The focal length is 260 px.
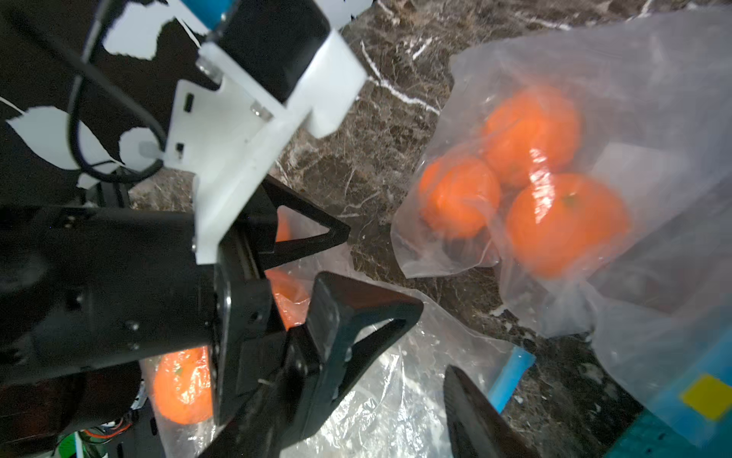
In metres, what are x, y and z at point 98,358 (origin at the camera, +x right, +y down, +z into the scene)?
(-0.090, 0.039, 0.087)

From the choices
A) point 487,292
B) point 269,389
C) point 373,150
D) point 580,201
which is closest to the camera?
point 269,389

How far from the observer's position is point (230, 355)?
8.5cm

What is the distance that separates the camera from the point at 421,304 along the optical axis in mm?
137

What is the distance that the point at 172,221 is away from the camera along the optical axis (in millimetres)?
107

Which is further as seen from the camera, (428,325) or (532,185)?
(428,325)

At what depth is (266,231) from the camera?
4.80 inches

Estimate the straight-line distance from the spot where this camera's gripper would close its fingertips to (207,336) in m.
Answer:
0.066

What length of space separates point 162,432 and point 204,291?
10.22 inches

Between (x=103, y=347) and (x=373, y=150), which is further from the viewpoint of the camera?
(x=373, y=150)

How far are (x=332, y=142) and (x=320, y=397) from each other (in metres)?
0.288

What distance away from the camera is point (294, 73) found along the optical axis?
8.2cm

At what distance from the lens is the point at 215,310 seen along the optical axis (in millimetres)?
99

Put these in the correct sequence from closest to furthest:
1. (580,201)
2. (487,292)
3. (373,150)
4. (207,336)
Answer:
(207,336)
(580,201)
(487,292)
(373,150)

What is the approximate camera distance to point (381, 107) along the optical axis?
33.0cm

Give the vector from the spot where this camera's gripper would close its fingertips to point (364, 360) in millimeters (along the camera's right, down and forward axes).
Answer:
(0, 6, 30)

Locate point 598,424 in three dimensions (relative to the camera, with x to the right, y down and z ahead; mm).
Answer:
(177, 132, 191)

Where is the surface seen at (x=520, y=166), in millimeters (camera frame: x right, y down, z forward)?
(126, -51, 205)

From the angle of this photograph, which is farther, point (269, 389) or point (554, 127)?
point (554, 127)

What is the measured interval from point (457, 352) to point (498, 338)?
1.44 inches

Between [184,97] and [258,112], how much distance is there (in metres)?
0.028

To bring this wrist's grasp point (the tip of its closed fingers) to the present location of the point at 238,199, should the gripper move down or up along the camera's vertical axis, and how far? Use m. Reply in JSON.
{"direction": "up", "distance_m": 0.062}

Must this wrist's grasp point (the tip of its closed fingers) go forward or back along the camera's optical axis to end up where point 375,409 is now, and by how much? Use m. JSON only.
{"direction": "forward", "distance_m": 0.130}

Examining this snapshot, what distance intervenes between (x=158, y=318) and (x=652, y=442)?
1.015 ft

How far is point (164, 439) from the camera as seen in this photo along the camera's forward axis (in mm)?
250

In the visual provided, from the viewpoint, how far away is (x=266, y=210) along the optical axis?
0.126 meters

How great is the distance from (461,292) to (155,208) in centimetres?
40.9
